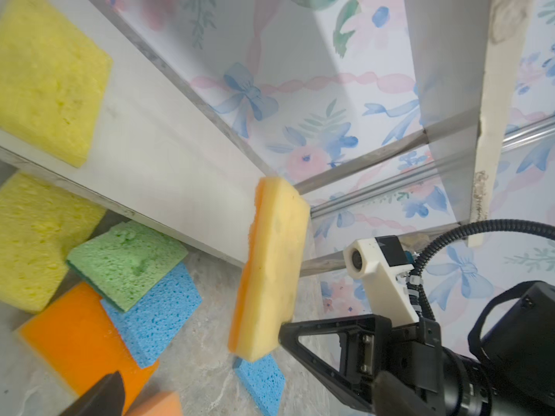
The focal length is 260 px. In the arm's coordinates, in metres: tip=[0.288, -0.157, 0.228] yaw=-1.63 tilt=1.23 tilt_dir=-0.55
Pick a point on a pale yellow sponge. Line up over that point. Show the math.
Pale yellow sponge: at (15, 241)
Spot straight below the gripper: (25, 394)
Offset right in the picture ≈ -0.048 m
Offset up in the picture ≈ 0.102 m
Picture right, in the arm's axes = (cos(yaw), sin(yaw)) = (cos(-1.63), sin(-1.63)) = (-0.059, -0.998)
Picture up, in the arm's axes = (-sin(yaw), cos(yaw)) = (0.998, -0.059)
Move = offset right * picture right + offset up * picture up = -0.048 * (-0.059, -0.998) + 0.102 * (0.998, -0.059) = (0.105, 0.042) m
New position = tip + move = (0.288, -0.157) + (0.105, 0.042) = (0.393, -0.115) m
Length of the move = sqrt(0.105^2 + 0.042^2) = 0.113 m
Lined up before moving (within 0.02 m)? 0.113 >= 0.02, so no
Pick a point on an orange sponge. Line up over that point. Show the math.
Orange sponge: at (75, 337)
Spot straight below the gripper: (25, 394)
Offset right in the picture ≈ 0.017 m
Offset up in the picture ≈ 0.040 m
Picture right, in the arm's axes = (cos(yaw), sin(yaw)) = (cos(-1.63), sin(-1.63)) = (-0.059, -0.998)
Picture up, in the arm's axes = (-sin(yaw), cos(yaw)) = (0.998, -0.059)
Move = offset right * picture right + offset up * picture up = 0.017 * (-0.059, -0.998) + 0.040 * (0.998, -0.059) = (0.039, -0.019) m
New position = tip + move = (0.288, -0.157) + (0.039, -0.019) = (0.327, -0.176) m
Length of the move = sqrt(0.039^2 + (-0.019)^2) = 0.043 m
Lined up before moving (within 0.02 m)? 0.043 >= 0.02, so no
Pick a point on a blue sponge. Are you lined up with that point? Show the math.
Blue sponge: at (155, 317)
Spot straight below the gripper: (25, 394)
Offset right in the picture ≈ 0.084 m
Offset up in the picture ≈ 0.067 m
Picture right, in the arm's axes = (cos(yaw), sin(yaw)) = (cos(-1.63), sin(-1.63)) = (-0.059, -0.998)
Picture up, in the arm's axes = (-sin(yaw), cos(yaw)) = (0.998, -0.059)
Move = offset right * picture right + offset up * picture up = 0.084 * (-0.059, -0.998) + 0.067 * (0.998, -0.059) = (0.062, -0.088) m
New position = tip + move = (0.288, -0.157) + (0.062, -0.088) = (0.350, -0.245) m
Length of the move = sqrt(0.062^2 + (-0.088)^2) = 0.108 m
Lined up (within 0.02 m)? 0.108 >= 0.02, so no
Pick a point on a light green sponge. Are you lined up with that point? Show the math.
Light green sponge: at (127, 261)
Spot straight below the gripper: (25, 394)
Offset right in the picture ≈ 0.035 m
Offset up in the picture ≈ 0.107 m
Picture right, in the arm's axes = (cos(yaw), sin(yaw)) = (cos(-1.63), sin(-1.63)) = (-0.059, -0.998)
Picture up, in the arm's axes = (-sin(yaw), cos(yaw)) = (0.998, -0.059)
Move = offset right * picture right + offset up * picture up = 0.035 * (-0.059, -0.998) + 0.107 * (0.998, -0.059) = (0.105, -0.041) m
New position = tip + move = (0.288, -0.157) + (0.105, -0.041) = (0.393, -0.198) m
Length of the move = sqrt(0.105^2 + (-0.041)^2) = 0.113 m
Lined up (within 0.02 m)? 0.113 >= 0.02, so no
